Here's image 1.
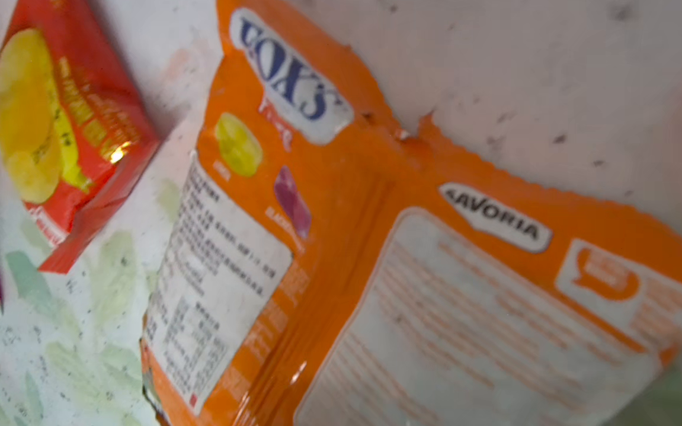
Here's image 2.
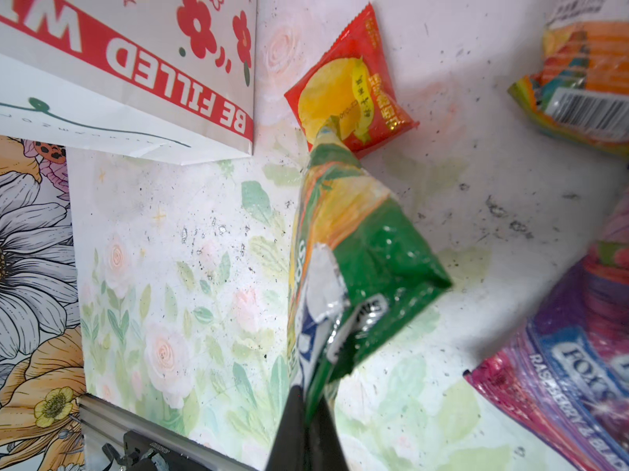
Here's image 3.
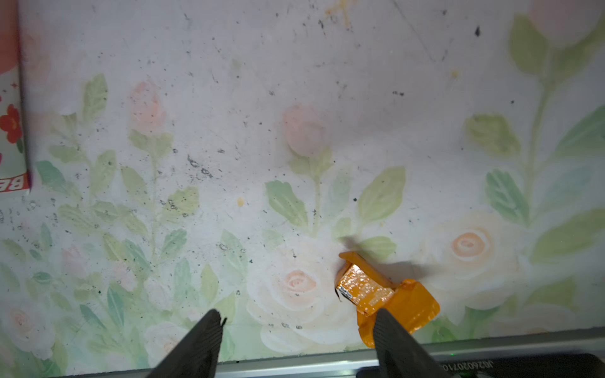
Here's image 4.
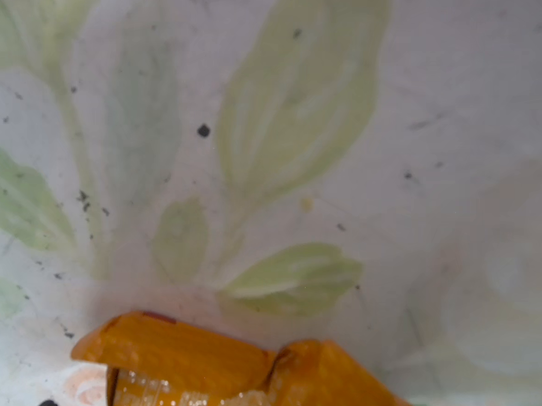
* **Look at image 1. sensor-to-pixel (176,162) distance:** 6.3 inches
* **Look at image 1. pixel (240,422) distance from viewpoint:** 3.6 inches
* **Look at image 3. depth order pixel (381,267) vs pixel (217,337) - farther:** pixel (381,267)
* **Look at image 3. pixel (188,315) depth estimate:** 10.0 inches
